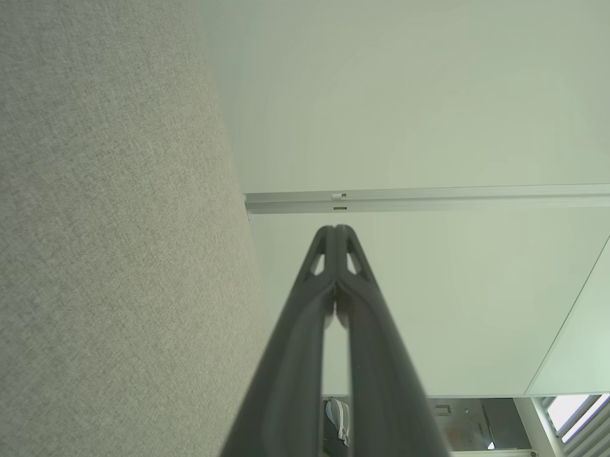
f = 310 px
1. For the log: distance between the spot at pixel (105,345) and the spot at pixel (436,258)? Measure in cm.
77.7
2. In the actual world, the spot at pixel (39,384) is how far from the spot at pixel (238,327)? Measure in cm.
23.5
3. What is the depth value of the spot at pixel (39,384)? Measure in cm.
14.2
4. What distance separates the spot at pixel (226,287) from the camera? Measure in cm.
33.9
